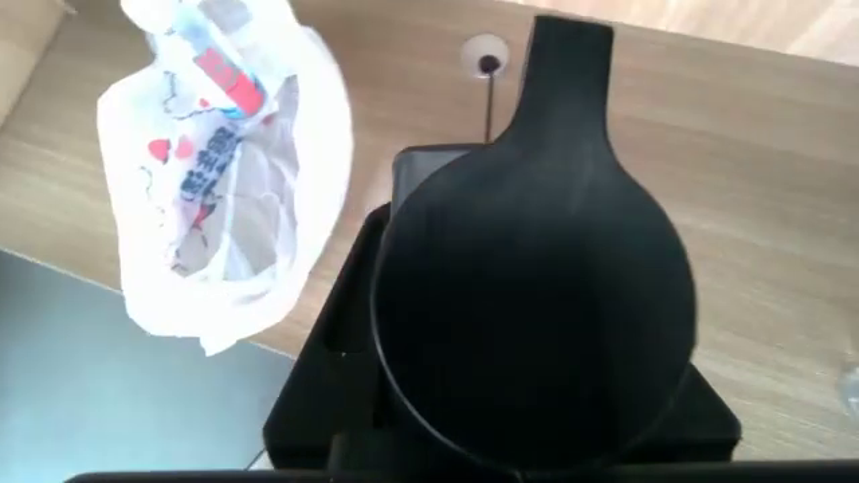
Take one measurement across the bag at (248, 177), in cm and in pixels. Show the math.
Physical size ≈ 23.2 cm
Endpoints: (106, 177), (349, 177)
Size in pixels = 349 − 106 = 243 px
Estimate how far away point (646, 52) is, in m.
0.48
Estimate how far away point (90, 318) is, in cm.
125.3
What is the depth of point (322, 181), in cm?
42.1
